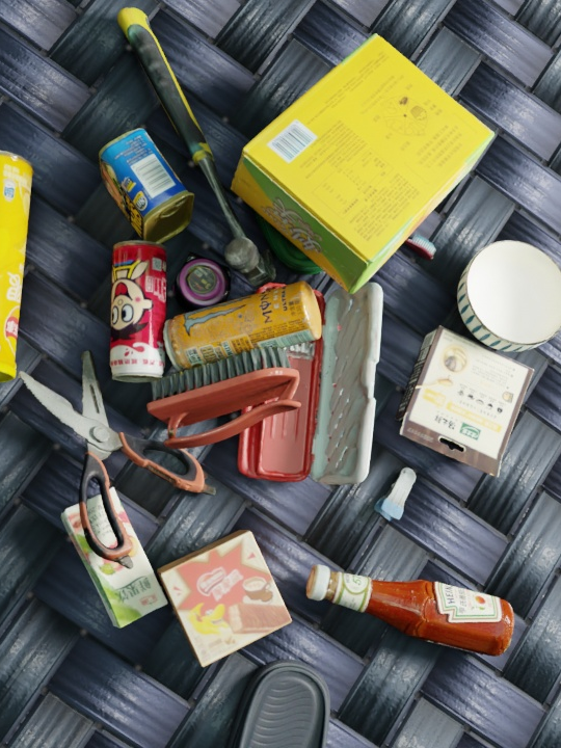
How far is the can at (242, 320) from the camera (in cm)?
92.2
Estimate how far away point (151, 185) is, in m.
0.905
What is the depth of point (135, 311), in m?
0.911
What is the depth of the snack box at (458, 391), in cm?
98.8
